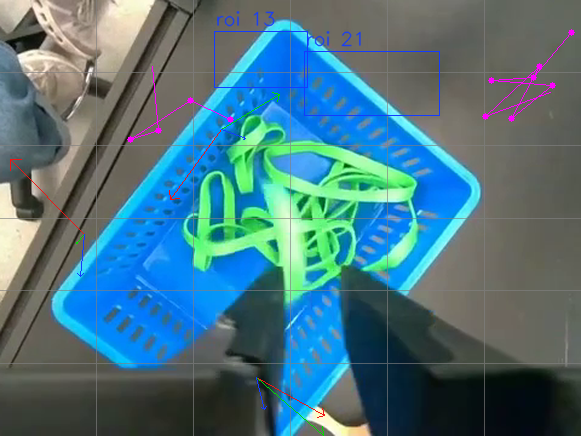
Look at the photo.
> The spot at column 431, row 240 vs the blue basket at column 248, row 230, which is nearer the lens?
The closer one is the spot at column 431, row 240.
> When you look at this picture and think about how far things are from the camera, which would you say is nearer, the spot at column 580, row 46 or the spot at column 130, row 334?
The spot at column 130, row 334 is nearer.
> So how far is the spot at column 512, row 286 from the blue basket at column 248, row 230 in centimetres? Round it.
Somewhere around 16 centimetres.
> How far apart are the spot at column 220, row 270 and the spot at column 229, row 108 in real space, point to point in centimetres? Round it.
About 9 centimetres, straight-line.
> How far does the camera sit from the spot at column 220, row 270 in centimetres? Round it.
It's 21 centimetres away.
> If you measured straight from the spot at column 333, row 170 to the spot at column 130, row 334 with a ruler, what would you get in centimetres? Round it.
13 centimetres or so.
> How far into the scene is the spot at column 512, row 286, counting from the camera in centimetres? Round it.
Estimated at 24 centimetres.
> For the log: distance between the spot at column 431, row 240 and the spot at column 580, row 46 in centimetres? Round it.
The distance is about 16 centimetres.
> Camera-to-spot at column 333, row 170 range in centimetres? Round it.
It's roughly 21 centimetres from the lens.
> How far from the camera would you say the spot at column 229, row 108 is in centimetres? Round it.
It's about 17 centimetres away.
